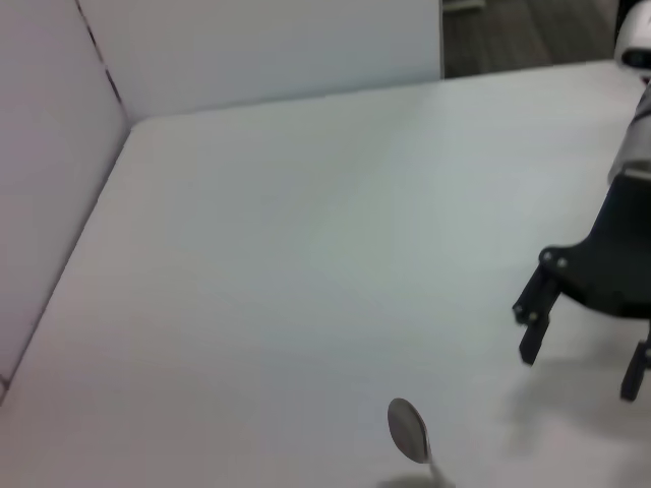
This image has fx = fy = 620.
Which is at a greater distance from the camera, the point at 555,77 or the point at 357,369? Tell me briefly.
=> I think the point at 555,77.
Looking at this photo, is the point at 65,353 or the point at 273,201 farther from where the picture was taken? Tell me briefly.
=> The point at 273,201, I'd say.
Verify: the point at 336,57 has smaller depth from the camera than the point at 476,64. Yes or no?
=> yes
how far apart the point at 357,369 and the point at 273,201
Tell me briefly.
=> They're about 9.0 inches apart.
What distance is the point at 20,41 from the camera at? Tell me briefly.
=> 23.2 inches, roughly.
